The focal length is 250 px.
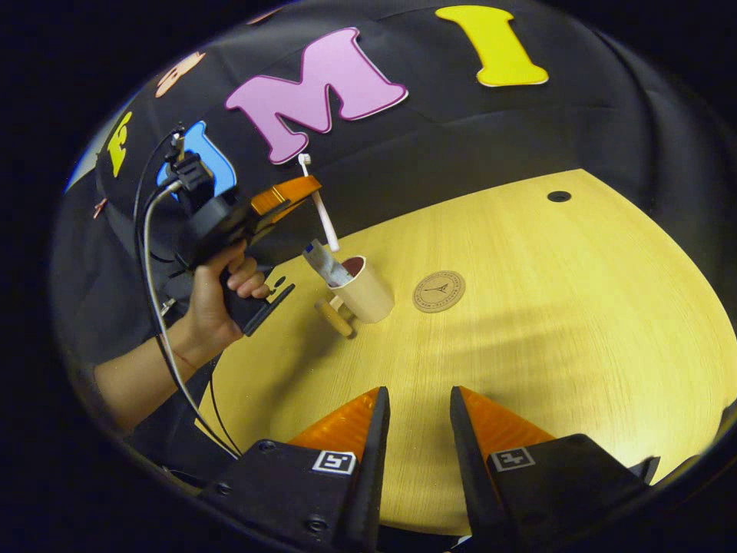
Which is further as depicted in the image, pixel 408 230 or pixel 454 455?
pixel 408 230

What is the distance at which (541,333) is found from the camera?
223mm

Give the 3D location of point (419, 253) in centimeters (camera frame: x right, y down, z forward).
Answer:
(10.3, -5.3, 49.3)

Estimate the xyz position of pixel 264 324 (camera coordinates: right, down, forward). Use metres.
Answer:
(-0.297, 0.148, 0.641)

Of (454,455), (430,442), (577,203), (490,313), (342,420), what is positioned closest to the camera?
(342,420)

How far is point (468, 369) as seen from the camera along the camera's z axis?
9.81 inches

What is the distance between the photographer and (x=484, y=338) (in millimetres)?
269

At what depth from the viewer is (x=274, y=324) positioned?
606mm

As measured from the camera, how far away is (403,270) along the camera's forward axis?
0.48m

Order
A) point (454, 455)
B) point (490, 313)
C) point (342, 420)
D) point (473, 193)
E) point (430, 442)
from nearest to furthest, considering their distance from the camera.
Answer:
point (342, 420) → point (454, 455) → point (430, 442) → point (490, 313) → point (473, 193)

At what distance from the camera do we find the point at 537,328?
0.758 ft

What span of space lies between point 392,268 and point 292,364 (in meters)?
0.30

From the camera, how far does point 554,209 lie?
1.171 feet

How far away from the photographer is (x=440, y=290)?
0.38m

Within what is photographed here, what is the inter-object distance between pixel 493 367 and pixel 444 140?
1.679ft

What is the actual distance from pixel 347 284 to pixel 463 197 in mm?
425

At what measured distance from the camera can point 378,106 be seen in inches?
15.95

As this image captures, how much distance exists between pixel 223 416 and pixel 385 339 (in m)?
0.48

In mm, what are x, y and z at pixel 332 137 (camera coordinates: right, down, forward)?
(-96, -355, 477)

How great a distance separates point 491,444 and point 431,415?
0.626ft

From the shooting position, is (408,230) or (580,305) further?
(408,230)

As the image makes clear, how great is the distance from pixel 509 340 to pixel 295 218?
0.67 m
